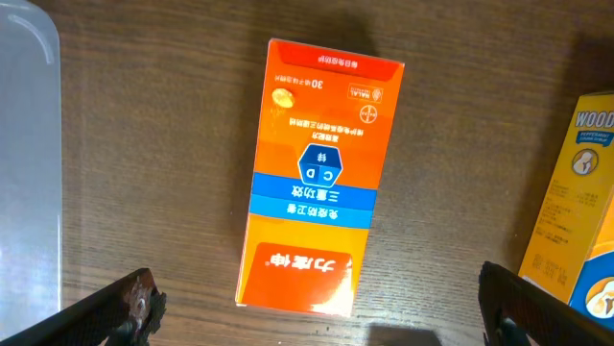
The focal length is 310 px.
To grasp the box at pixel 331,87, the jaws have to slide right.
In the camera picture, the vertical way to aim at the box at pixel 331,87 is up.
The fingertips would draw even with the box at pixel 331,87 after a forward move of 8.7cm.
